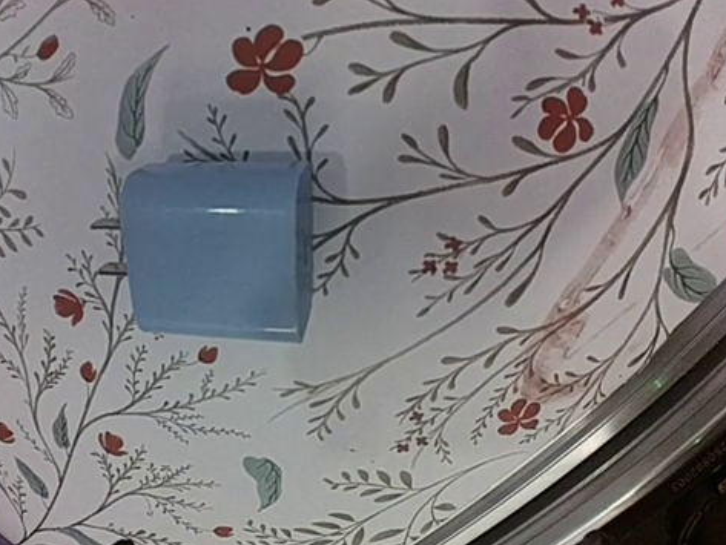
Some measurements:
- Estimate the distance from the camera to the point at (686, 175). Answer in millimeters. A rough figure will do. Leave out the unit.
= 128
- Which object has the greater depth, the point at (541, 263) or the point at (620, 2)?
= point at (541, 263)
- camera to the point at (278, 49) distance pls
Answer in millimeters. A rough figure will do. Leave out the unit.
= 121
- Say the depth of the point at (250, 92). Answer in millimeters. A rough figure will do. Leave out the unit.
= 125
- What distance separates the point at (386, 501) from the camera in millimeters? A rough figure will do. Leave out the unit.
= 176
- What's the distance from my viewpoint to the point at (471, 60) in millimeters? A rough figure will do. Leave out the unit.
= 121
